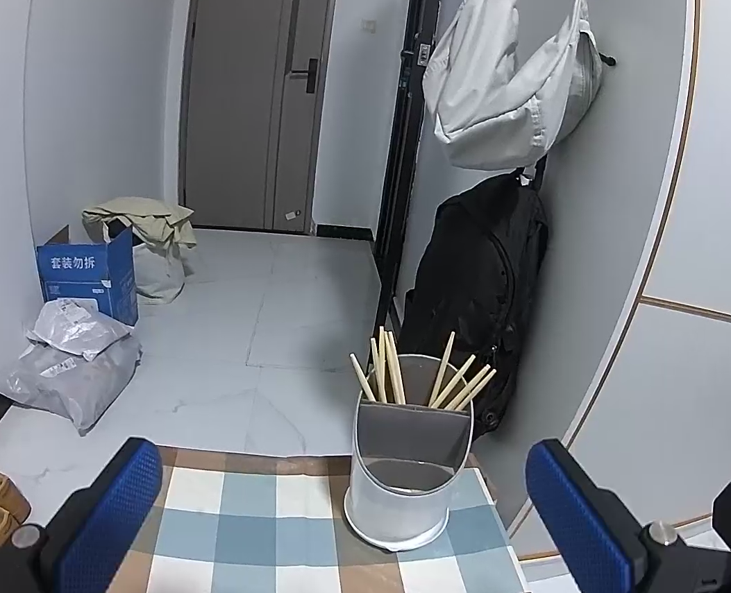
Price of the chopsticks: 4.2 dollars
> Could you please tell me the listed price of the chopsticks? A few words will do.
4.2 dollars
> i need the depth for the spot at pixel (210,197)
Measure in mm. Answer in JSON.
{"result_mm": 2497}
> If I drew a straight line from the white bag at (516,82) to the black backpack at (481,296), how long would it be, in mm? Answer in JSON.
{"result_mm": 292}
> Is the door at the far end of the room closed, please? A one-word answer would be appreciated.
Yes
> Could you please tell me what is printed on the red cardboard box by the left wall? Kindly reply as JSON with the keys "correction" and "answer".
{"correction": "The cardboard box by the left wall is blue, not red.", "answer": "White Chinese characters reading 套装勿拆"}
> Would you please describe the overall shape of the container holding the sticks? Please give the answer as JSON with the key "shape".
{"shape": "cylindrical"}
